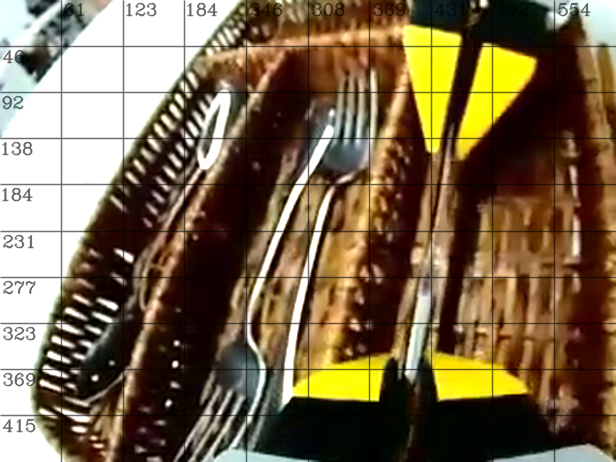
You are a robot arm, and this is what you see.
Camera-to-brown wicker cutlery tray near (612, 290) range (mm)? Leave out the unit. 87
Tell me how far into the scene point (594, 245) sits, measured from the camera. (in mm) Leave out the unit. 112
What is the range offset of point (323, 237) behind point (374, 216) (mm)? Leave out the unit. 49
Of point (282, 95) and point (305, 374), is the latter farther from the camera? no
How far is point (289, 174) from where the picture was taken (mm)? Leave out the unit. 225
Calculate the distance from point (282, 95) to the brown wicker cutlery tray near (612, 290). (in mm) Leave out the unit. 197
